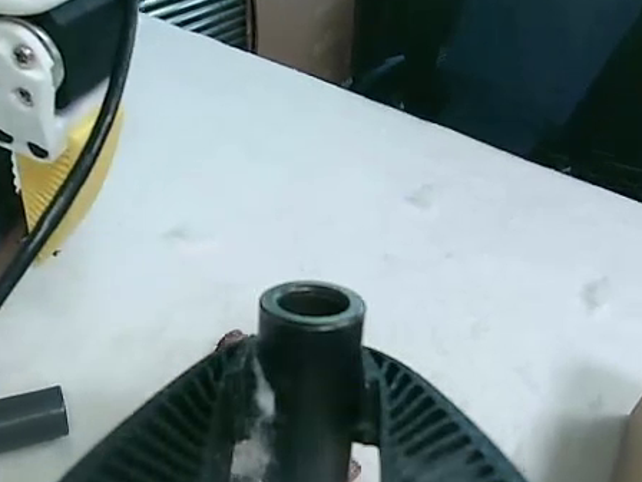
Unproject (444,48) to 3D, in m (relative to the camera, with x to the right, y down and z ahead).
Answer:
(0.095, -0.147, 0.496)

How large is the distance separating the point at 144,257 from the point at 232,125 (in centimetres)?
14.8

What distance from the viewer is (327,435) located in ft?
0.412

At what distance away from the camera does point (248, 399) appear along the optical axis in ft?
0.408

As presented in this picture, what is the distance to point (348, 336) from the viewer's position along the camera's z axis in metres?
0.122

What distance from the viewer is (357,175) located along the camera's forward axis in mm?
405

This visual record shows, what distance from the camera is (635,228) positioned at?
0.406 metres

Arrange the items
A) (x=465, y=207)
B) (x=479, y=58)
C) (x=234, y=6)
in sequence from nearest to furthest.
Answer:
1. (x=465, y=207)
2. (x=479, y=58)
3. (x=234, y=6)

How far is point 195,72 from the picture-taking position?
486 millimetres

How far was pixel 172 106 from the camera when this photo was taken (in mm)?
439

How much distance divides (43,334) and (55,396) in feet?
0.159

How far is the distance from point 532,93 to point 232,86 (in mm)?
218

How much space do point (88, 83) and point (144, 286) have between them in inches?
5.65

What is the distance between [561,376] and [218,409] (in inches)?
8.82

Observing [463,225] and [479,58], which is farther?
[479,58]

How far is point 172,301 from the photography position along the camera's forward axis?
0.292 m

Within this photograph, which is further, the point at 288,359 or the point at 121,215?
the point at 121,215

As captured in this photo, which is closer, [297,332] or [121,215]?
[297,332]

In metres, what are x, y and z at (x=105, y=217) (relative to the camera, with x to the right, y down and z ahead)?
(-0.110, -0.012, 0.333)

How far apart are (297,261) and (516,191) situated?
17.2 cm

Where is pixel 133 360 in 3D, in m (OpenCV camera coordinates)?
(-0.076, 0.049, 0.263)

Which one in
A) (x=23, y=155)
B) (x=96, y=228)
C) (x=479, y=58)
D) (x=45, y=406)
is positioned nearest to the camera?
(x=23, y=155)

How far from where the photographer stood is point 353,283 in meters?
0.321
